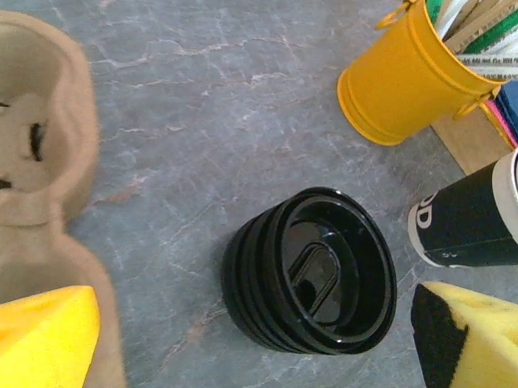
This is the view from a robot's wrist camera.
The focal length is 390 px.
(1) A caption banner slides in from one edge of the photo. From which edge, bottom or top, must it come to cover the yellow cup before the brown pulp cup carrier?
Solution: top
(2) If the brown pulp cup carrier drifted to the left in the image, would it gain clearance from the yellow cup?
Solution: yes
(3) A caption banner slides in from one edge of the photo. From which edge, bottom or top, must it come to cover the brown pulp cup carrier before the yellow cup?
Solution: bottom
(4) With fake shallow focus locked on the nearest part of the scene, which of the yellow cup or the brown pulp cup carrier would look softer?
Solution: the yellow cup
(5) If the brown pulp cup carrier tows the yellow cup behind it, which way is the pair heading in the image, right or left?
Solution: left
